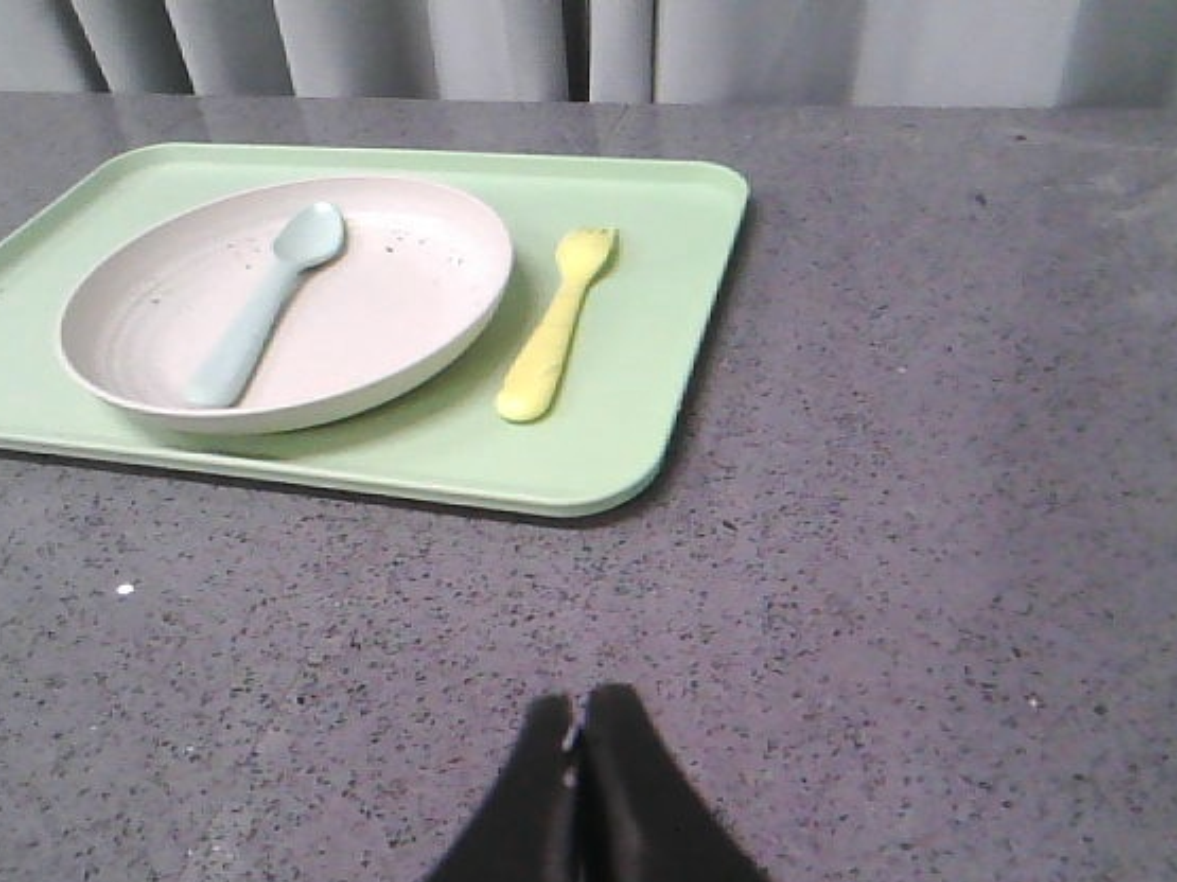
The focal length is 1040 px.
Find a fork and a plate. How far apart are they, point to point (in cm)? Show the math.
Fork: pixel (582, 253), depth ~ 49.4 cm
Plate: pixel (384, 316), depth ~ 47.5 cm
Gap in the image plane ~ 9.6 cm
Depth gap = 49.4 - 47.5 = 1.9 cm
Straight-line distance = sqrt(gap in the image plane**2 + depth gap**2) = sqrt(9.6**2 + 1.9**2) = 9.8 cm
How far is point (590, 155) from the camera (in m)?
0.595
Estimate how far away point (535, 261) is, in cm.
50.4
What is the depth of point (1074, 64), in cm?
58.5
